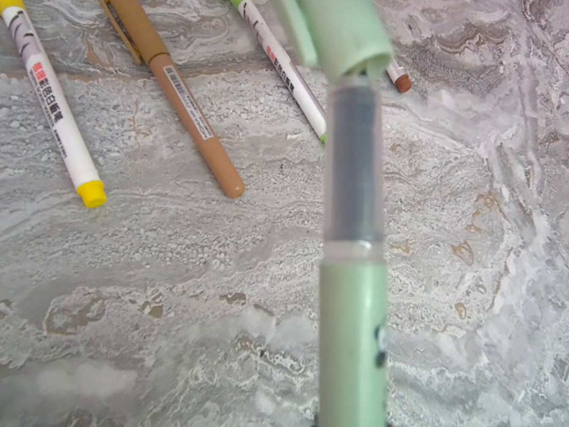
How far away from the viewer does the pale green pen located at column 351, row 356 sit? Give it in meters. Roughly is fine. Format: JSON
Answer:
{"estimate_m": 0.06}
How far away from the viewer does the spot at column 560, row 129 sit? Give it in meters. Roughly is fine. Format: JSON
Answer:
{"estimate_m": 0.30}
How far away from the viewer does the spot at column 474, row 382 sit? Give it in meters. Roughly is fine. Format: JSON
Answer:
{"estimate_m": 0.21}
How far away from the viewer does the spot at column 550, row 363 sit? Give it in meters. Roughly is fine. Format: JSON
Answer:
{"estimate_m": 0.22}
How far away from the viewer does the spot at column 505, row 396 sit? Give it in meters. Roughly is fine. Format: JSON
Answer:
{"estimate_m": 0.21}
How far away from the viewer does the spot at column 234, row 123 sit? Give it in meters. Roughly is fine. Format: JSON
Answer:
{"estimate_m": 0.24}
